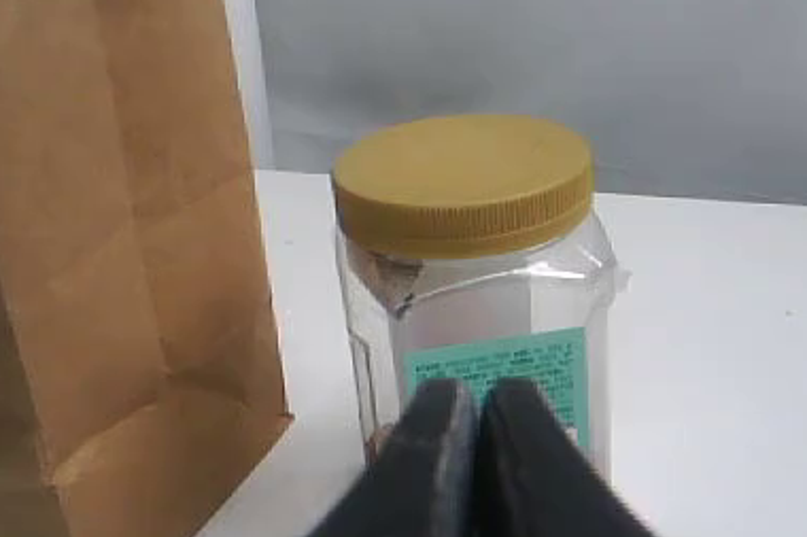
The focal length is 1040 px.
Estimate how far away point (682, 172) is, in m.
0.841
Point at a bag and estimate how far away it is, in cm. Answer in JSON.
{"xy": [7, 196], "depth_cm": 33.3}
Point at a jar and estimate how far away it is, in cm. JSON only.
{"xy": [468, 270], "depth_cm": 34.3}
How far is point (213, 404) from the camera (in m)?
0.449
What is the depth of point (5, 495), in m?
0.373
